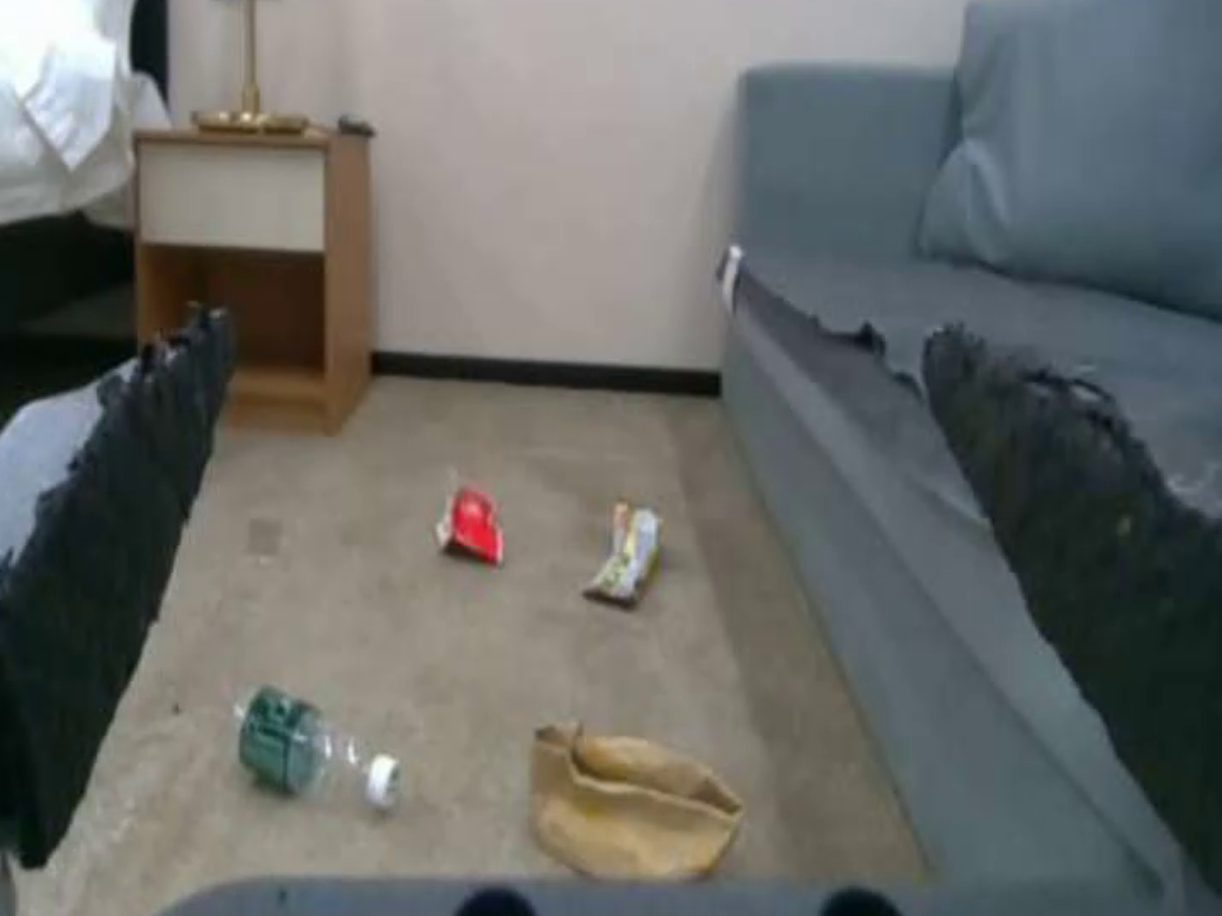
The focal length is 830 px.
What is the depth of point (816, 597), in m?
1.096
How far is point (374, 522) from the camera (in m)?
1.322
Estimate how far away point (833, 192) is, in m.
1.715
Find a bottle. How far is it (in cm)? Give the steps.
Pixel: (293, 752)
Edges: (235, 717), (396, 798)
Span in pixels = √((396 − 235)² + (798 − 717)²) = 180 px
Actual span ≈ 16.5 cm
Distance = focal length × actual span / span in pixels = 830 × 16.5 / 180 = 76.1 cm
